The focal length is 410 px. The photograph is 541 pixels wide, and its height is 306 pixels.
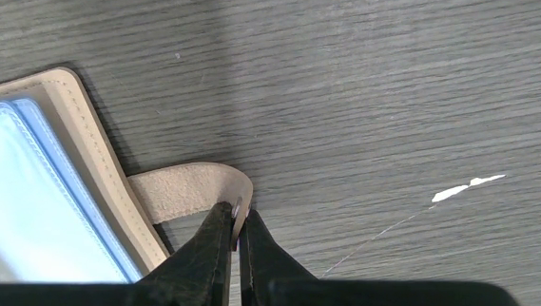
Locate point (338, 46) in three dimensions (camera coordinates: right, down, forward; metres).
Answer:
(0.020, -0.031, 0.123)

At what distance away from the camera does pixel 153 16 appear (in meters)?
0.113

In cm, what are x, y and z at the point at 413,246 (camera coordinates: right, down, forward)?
(5.9, 3.9, 17.2)

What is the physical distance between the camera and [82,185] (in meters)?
0.131

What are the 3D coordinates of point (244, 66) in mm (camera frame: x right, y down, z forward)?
(-8, -25, 123)

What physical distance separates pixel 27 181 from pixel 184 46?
0.227ft

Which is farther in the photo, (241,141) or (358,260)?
(358,260)

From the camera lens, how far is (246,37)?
11.9cm

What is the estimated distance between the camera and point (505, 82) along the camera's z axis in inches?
5.34

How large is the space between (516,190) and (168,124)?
5.18 inches

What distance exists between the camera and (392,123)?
0.139 m

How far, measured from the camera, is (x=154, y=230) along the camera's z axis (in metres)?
0.149

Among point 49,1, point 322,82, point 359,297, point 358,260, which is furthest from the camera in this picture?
point 358,260

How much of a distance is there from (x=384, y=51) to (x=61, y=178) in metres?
0.108

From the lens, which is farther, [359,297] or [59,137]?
[59,137]

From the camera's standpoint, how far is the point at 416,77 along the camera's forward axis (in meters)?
0.131

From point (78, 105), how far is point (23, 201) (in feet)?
0.138

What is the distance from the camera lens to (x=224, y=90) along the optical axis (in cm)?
12.7

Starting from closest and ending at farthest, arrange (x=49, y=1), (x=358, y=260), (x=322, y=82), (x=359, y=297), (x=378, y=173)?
(x=359, y=297), (x=49, y=1), (x=322, y=82), (x=378, y=173), (x=358, y=260)

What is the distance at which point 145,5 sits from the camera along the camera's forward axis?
11.1cm

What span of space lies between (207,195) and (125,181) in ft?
0.094

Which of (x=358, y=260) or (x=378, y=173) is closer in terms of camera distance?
(x=378, y=173)

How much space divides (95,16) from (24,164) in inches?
2.09
